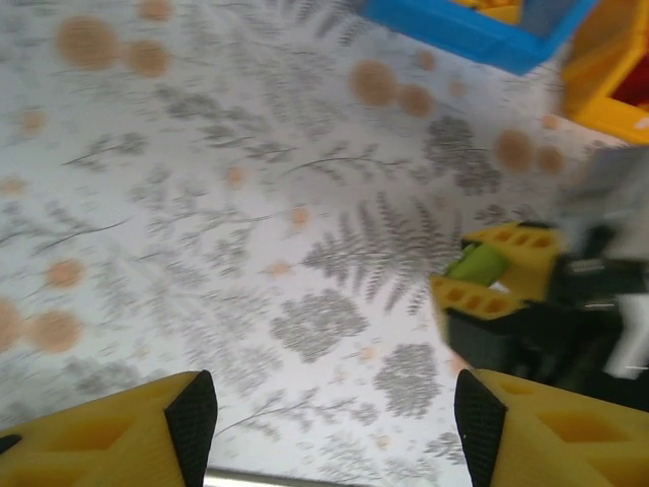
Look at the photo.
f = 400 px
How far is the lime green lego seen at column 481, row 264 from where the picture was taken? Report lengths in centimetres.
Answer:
That's 22.8 cm.
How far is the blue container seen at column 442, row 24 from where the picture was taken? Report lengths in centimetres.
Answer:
That's 30.1 cm.
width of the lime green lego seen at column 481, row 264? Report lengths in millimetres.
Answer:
Around 23 mm across.
